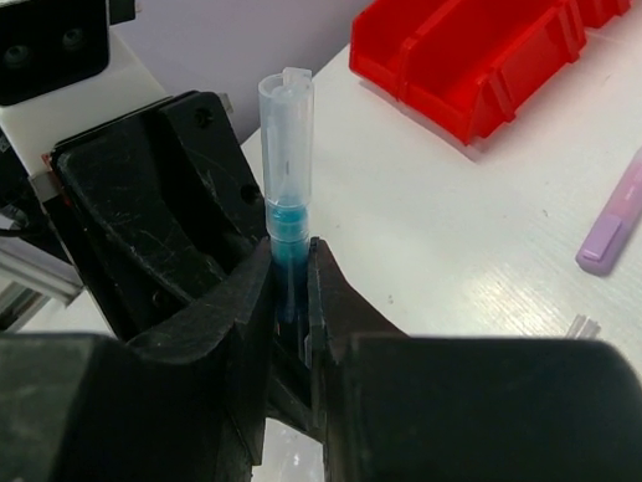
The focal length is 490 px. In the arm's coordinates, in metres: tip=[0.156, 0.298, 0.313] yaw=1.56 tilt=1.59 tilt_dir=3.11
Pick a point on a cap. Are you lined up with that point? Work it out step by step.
Cap: at (286, 142)
Where the gripper would land if lowered straight down: (541, 455)
Gap right in the image ~ 0.027 m (measured parallel to the ground, though from here the point appears left of the landing spot)
Gap up in the image ~ -0.006 m (measured parallel to the ground, though from here the point appears above the landing spot)
Image right, in the arm's axes = (cos(yaw), sin(yaw)) = (cos(1.56), sin(1.56)) = (0.011, 1.000)
Image up, in the arm's axes = (-sin(yaw), cos(yaw)) = (-1.000, 0.011)
Move = gap right * image right + gap up * image up = 0.027 * (0.011, 1.000) + (-0.006) * (-1.000, 0.011) = (0.006, 0.027) m
Goal = tip + move = (0.156, 0.298) + (0.006, 0.027) = (0.162, 0.325) m
Length of the move = sqrt(0.006**2 + 0.027**2) = 0.028 m
Lined up (within 0.02 m)? 0.028 >= 0.02, so no
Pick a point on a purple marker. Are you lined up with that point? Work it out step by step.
Purple marker: at (623, 211)
Where the gripper would land if lowered straight down: (541, 455)
Gap right in the image ~ 0.113 m
Gap up in the image ~ 0.153 m
Image right, in the arm's axes = (cos(yaw), sin(yaw)) = (cos(1.56), sin(1.56)) = (0.011, 1.000)
Image up, in the arm's axes = (-sin(yaw), cos(yaw)) = (-1.000, 0.011)
Move = gap right * image right + gap up * image up = 0.113 * (0.011, 1.000) + 0.153 * (-1.000, 0.011) = (-0.152, 0.115) m
Goal = tip + move = (0.156, 0.298) + (-0.152, 0.115) = (0.004, 0.413) m
Length of the move = sqrt((-0.152)**2 + 0.115**2) = 0.191 m
Lined up (within 0.02 m)? 0.191 >= 0.02, so no
